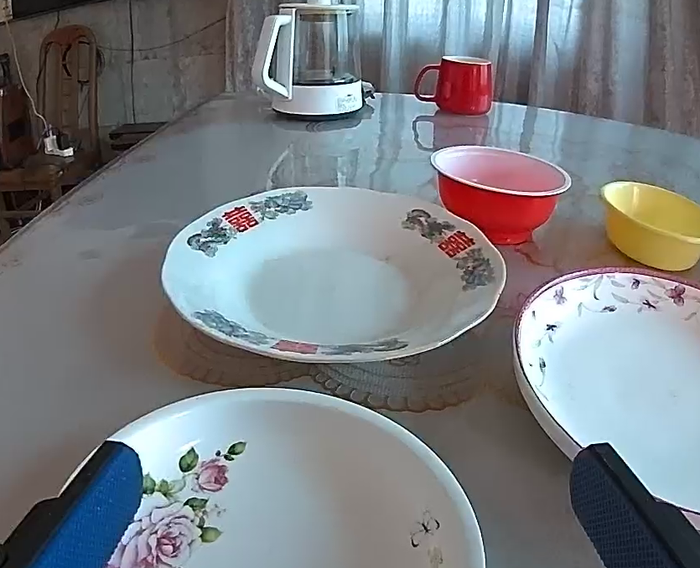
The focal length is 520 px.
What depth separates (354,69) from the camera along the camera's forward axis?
701 mm

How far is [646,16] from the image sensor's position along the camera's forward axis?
1441mm

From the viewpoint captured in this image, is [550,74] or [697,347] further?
[550,74]

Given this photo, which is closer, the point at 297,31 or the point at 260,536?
the point at 260,536

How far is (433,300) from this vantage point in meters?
0.300

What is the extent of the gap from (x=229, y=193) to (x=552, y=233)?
0.294 meters

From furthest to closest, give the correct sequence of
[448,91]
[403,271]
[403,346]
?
[448,91]
[403,271]
[403,346]

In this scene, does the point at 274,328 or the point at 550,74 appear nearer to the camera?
the point at 274,328

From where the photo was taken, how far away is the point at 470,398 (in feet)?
0.824

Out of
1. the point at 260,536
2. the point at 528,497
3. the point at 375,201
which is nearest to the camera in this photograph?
the point at 260,536

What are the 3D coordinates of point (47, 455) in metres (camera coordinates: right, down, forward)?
(-0.145, 0.082, 0.207)

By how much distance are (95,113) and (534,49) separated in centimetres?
183.5

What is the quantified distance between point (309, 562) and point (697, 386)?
23.1 centimetres

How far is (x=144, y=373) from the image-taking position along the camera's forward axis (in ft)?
0.854

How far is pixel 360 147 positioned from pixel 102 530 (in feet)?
1.816

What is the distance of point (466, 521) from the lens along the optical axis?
0.159m

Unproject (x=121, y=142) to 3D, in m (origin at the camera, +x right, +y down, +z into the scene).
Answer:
(-0.920, -0.572, 1.885)

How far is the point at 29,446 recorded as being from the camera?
20.9 cm

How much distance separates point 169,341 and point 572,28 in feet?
6.202

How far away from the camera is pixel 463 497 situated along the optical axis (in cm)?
16.8

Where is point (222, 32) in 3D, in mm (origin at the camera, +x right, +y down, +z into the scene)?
(-511, -1011, 1848)

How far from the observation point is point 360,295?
12.46 inches

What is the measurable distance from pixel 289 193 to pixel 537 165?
0.710 feet
